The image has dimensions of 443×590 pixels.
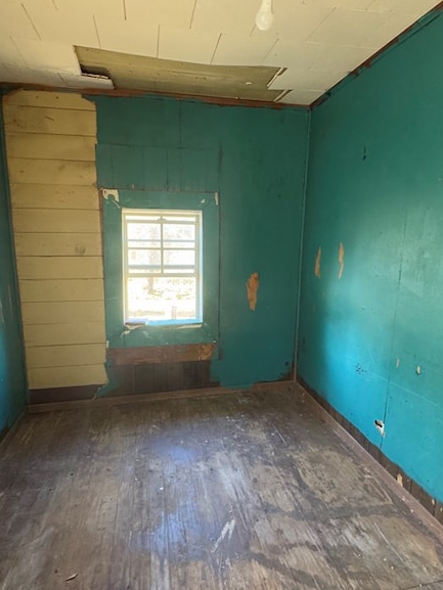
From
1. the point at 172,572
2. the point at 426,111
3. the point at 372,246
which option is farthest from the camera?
the point at 372,246

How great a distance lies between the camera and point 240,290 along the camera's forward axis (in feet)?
11.1

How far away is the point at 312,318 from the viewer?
328 centimetres

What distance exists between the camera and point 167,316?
3294 mm

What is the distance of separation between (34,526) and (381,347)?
227 cm

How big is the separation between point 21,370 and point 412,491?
299 cm

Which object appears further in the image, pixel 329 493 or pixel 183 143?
pixel 183 143

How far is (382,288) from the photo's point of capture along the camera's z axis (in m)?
2.34

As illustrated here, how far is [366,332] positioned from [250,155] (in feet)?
6.04

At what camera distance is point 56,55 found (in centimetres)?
230

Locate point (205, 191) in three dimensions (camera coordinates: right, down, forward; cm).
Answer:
(-15, -91, 316)

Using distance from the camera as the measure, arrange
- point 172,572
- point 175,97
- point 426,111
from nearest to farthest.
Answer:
1. point 172,572
2. point 426,111
3. point 175,97

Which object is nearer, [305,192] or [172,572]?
[172,572]

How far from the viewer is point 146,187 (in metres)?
3.04

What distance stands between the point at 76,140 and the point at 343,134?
2108 millimetres

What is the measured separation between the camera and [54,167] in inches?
113

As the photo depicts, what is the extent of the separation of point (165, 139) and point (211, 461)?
2562 mm

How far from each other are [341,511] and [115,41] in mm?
3022

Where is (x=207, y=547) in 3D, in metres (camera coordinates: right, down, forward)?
(-0.07, 1.24, 1.74)

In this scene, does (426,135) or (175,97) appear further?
(175,97)

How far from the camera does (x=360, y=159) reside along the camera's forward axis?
255 cm

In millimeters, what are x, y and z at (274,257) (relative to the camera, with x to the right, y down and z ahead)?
(507, -359, 3421)

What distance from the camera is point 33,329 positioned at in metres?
3.03
